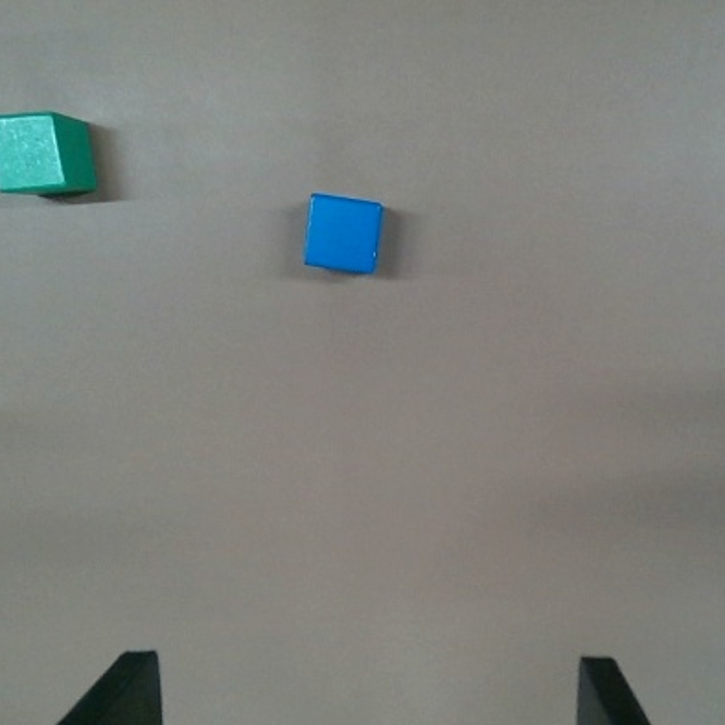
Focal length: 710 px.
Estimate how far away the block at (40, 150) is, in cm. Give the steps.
True span ~ 5.4 cm
Edges: (40, 113), (40, 194)
Span in pixels = 194 - 113 = 81 px
Distance from the camera = focal length * true span / span in pixels = 710 * 5.4 / 81 = 47.3 cm
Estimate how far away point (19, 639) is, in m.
0.632
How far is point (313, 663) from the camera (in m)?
0.640
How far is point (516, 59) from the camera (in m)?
0.517
